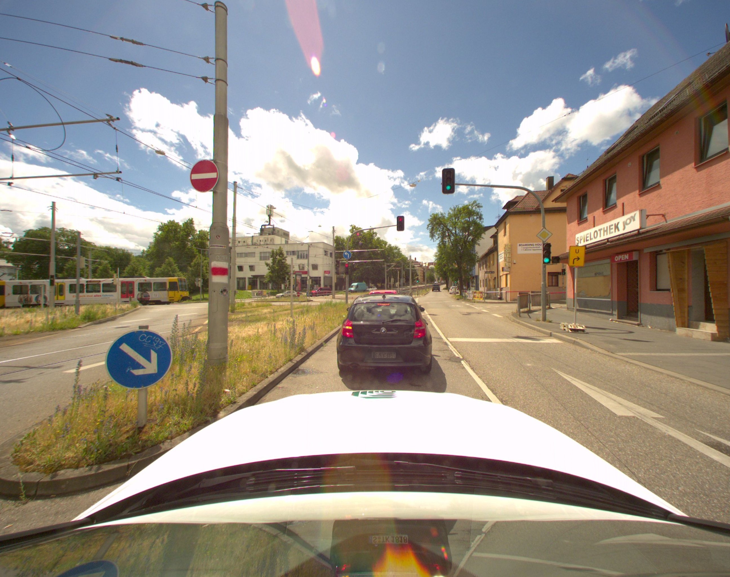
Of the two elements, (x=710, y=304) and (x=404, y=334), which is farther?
(x=710, y=304)

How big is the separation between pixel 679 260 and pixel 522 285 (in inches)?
736

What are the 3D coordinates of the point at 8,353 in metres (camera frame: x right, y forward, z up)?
(-9.15, 6.90, -1.66)

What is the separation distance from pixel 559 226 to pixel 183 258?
7560cm

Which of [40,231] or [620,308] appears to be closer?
[620,308]

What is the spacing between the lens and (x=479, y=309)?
19096 millimetres

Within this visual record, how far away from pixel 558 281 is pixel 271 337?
27187mm

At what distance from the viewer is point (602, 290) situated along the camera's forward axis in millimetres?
12189

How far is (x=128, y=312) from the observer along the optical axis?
1810 centimetres

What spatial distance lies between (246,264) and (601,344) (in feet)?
260

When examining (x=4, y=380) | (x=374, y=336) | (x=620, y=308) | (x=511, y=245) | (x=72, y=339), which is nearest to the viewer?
(x=374, y=336)

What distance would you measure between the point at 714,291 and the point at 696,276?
1.13 meters

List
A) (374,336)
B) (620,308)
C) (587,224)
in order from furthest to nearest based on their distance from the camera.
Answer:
(587,224)
(620,308)
(374,336)

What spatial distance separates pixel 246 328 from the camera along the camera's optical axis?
9.01 metres

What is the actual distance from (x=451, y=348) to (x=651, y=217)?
8930 millimetres

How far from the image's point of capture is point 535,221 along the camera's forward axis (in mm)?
25893

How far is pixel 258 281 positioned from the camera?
2905 inches

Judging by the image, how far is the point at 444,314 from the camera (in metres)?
15.4

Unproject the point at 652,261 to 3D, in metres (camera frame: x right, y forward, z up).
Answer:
(9.76, 9.42, 0.85)

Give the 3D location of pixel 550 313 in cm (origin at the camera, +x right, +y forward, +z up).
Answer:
(926, 1402, -133)

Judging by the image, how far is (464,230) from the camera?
34785 mm

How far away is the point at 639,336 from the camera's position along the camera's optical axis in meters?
7.68

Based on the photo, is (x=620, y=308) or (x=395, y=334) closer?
(x=395, y=334)
